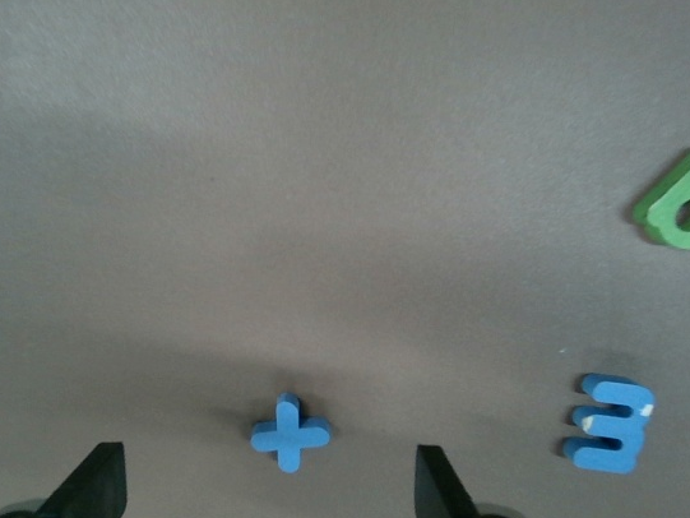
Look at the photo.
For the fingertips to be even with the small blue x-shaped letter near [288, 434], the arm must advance 2.4 cm.
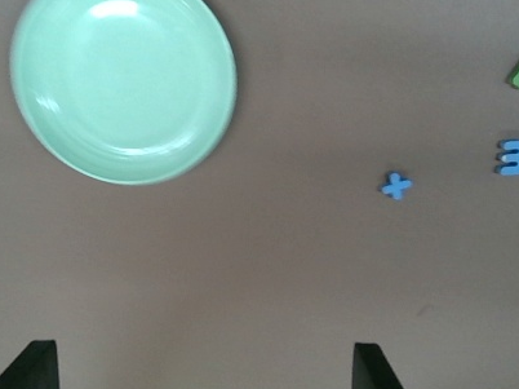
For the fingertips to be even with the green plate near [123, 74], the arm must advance 32.0 cm.
